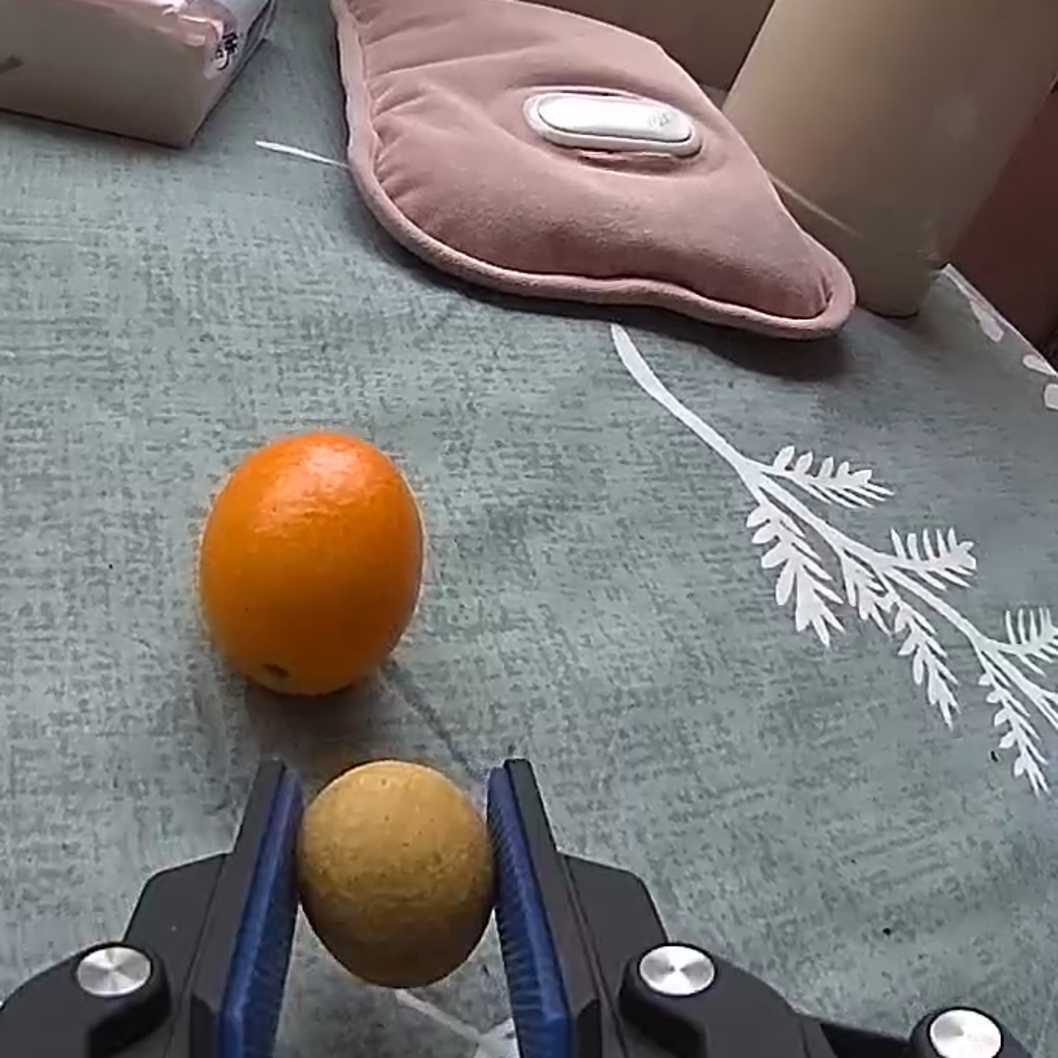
> How far should the jaws open to grab the larger orange at column 312, row 534? Measure in m. Digits only.
0.035
> Based on this photo, what's the distance between the larger orange at column 312, row 534 and the tissue pack at column 123, row 8? Measure in m. Digits only.
0.201
> Of the two, the tissue pack at column 123, row 8 and the larger orange at column 312, row 534, which one is farther back?
tissue pack
